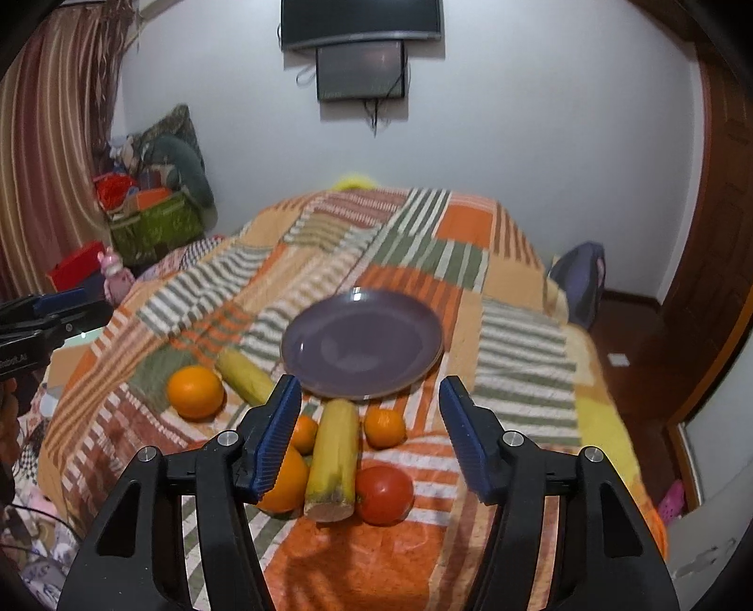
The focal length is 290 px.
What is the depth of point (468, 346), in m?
0.336
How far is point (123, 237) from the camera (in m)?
1.156
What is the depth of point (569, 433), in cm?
22.6
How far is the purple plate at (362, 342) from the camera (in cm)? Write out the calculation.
Real size ≈ 18.8 cm
Edges: (287, 372), (436, 318)
Size in the image = √((436 - 287)² + (372 - 318)²) = 158 px
Distance = focal length · real size / size in the image = 290 · 18.8 / 158 = 34.5 cm
